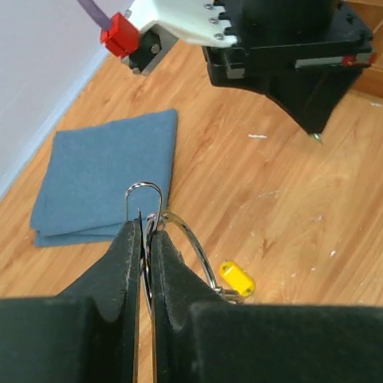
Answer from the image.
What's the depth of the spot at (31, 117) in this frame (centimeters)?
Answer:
73.8 centimeters.
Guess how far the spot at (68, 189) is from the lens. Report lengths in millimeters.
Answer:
That's 617 millimeters.
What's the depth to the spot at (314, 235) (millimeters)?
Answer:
The spot at (314, 235) sits about 442 millimeters away.
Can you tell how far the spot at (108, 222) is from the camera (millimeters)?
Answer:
It's about 554 millimeters away.
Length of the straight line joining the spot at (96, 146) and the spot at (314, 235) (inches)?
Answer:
Straight line: 14.7 inches.
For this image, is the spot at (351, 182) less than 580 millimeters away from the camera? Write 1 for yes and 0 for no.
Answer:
1
